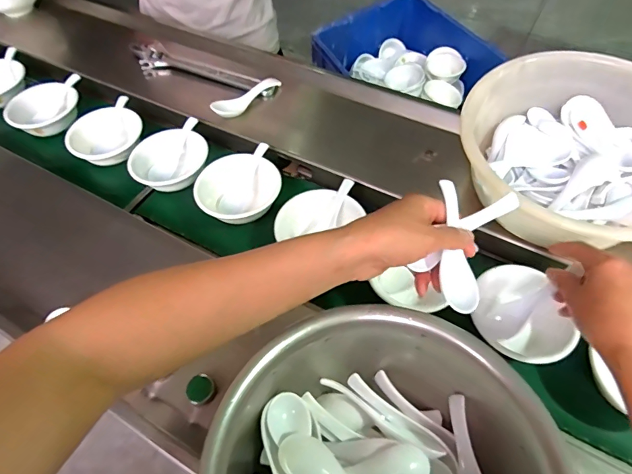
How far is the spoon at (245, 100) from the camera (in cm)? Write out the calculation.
Opposite edges: (215, 113), (281, 83)
Actual size parallel to the image plane ≈ 11.7 cm
Apparent size = sqrt((281 - 215)^2 + (113 - 83)^2) = 72 px
Focal length ≈ 420 px
Distance from the camera = focal length * actual size / apparent size = 420 * 11.7 / 72 = 68.2 cm
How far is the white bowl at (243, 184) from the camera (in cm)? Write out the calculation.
Opposite edges: (198, 207), (278, 169)
Actual size parallel to the image plane ≈ 12.4 cm
Apparent size = sqrt((278 - 198)^2 + (207 - 169)^2) = 89 px
Distance from the camera = focal length * actual size / apparent size = 420 * 12.4 / 89 = 58.5 cm
